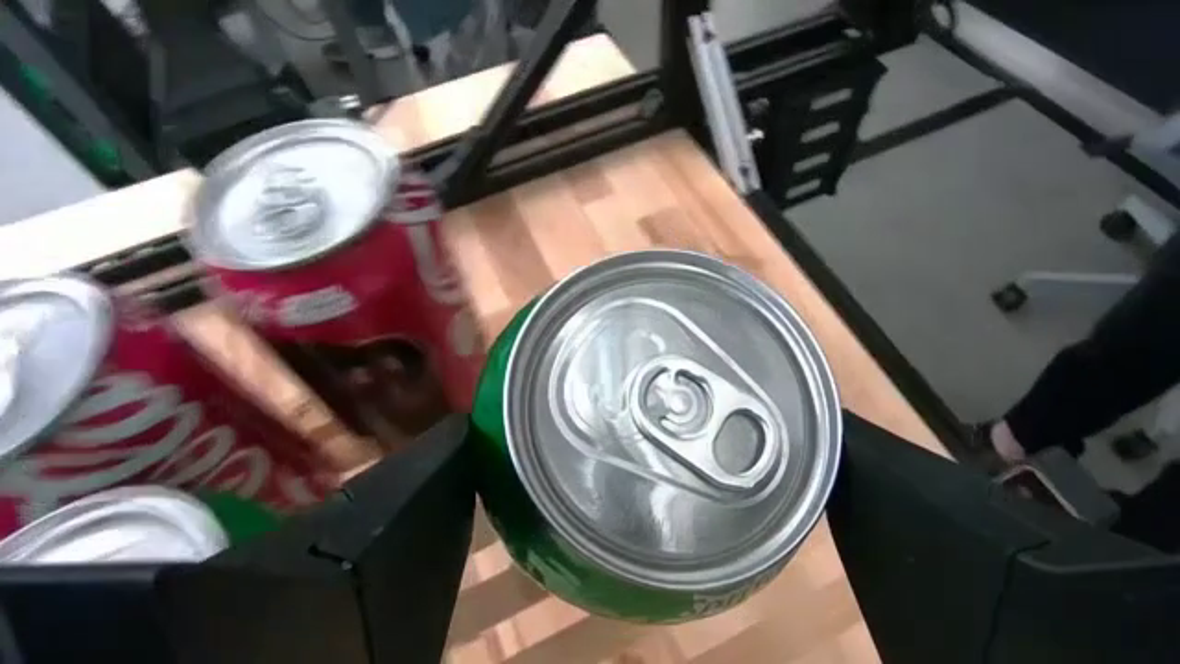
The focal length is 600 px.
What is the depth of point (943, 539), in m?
0.07
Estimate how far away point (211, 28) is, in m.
0.39
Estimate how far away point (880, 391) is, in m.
0.43
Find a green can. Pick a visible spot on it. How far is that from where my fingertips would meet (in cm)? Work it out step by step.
Where the fingertips would meet: pixel (649, 441), depth ≈ 11.0 cm
Green can: pixel (649, 434), depth ≈ 9.2 cm
Forward = object depth - fingertip depth = 9.2 - 11.0 = -1.8 cm
Right of the fingertips ≈ -0.2 cm
Down from the fingertips ≈ -0.4 cm
Distance = √(forward² + right² + down²) = √((-1.8)² + (-0.2)² + (-0.4)²) = 1.9 cm
